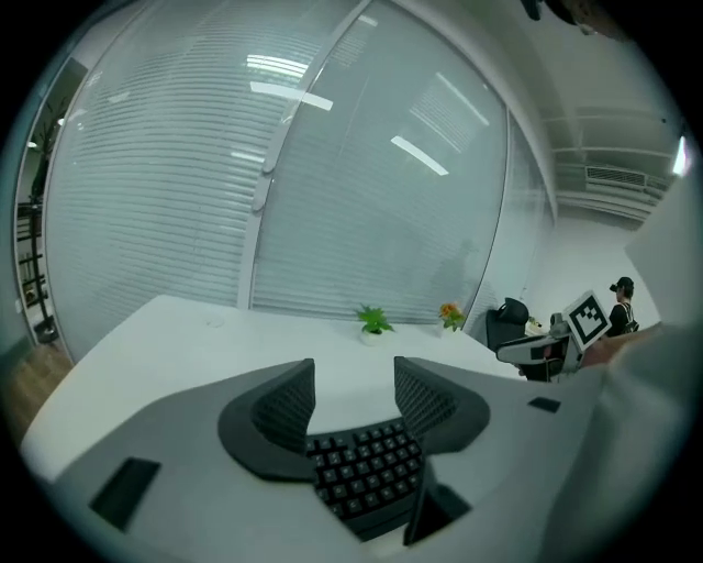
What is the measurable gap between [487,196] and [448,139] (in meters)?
0.371

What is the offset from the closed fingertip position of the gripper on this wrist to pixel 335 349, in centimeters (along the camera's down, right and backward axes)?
(12.2, -4.8, -28.3)

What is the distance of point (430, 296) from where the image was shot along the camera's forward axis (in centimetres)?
69.1

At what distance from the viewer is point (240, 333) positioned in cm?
32.3

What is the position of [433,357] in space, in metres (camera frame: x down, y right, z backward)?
(0.248, 0.256, -0.460)

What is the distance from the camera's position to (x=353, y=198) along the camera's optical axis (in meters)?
0.462

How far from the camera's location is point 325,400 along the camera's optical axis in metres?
0.244

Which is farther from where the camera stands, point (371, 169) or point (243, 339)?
point (371, 169)

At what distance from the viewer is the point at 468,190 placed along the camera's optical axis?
60.5 centimetres

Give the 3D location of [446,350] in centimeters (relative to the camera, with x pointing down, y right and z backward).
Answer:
(25.9, 34.3, -52.6)

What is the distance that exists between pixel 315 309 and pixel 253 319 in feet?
0.627

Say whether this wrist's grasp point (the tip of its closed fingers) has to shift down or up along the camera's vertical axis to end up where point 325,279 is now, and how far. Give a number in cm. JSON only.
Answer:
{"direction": "up", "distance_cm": 5.0}

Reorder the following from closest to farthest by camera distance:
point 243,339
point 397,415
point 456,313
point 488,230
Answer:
1. point 397,415
2. point 243,339
3. point 456,313
4. point 488,230

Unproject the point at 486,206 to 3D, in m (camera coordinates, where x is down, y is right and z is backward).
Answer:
(-0.373, 0.690, -0.673)

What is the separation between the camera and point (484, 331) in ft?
3.404

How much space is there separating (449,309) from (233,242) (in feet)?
2.507

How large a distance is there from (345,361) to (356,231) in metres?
0.363

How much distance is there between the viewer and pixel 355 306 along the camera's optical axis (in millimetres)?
568

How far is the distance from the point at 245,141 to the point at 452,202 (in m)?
0.746

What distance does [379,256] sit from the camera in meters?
0.548

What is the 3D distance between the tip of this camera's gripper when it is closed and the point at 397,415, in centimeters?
24.6

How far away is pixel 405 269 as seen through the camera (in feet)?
1.972

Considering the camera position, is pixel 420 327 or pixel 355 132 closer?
pixel 355 132

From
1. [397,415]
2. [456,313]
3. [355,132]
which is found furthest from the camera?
[456,313]

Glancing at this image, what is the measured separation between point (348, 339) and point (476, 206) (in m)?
0.818

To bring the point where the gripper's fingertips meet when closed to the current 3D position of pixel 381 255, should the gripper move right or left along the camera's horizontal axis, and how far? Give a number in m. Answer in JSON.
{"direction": "right", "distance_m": 0.094}
